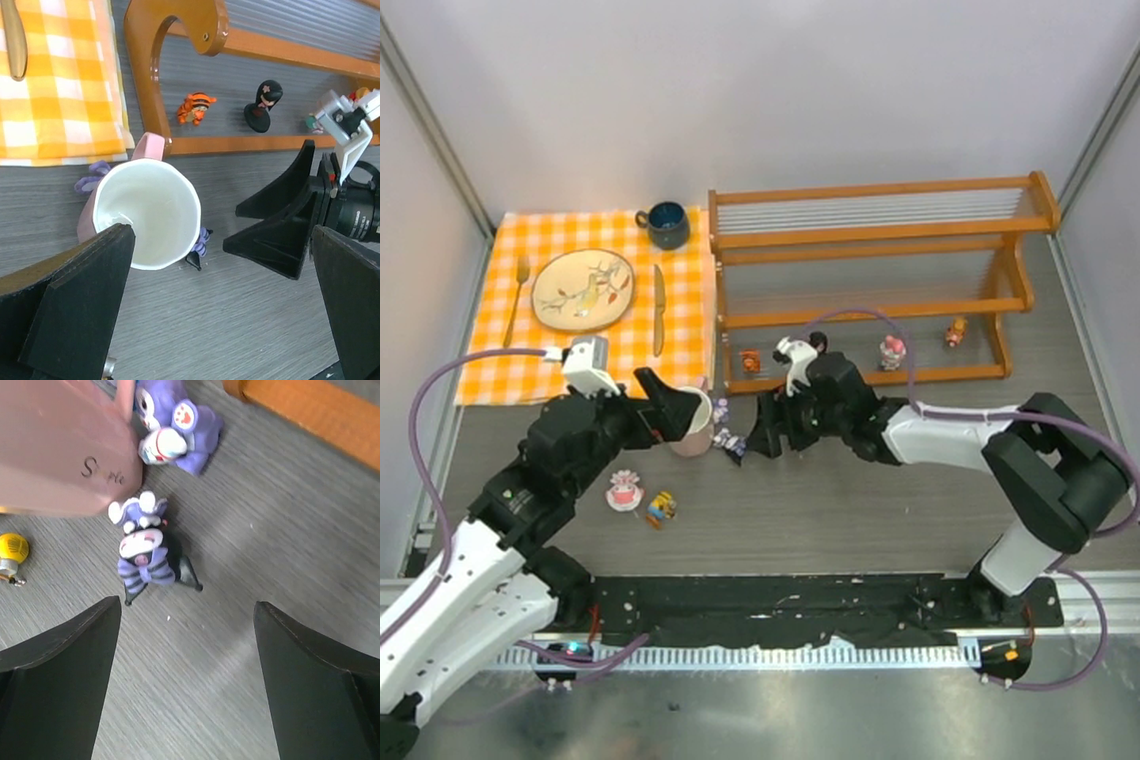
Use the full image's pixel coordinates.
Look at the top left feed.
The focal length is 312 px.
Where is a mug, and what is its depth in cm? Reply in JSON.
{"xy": [145, 214], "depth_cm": 30.1}
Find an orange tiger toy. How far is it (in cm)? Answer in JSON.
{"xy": [195, 107], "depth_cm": 34.1}
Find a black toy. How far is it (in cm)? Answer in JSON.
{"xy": [264, 105], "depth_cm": 42.5}
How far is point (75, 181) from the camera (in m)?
0.31
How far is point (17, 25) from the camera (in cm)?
31.2
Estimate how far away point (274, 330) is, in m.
0.39
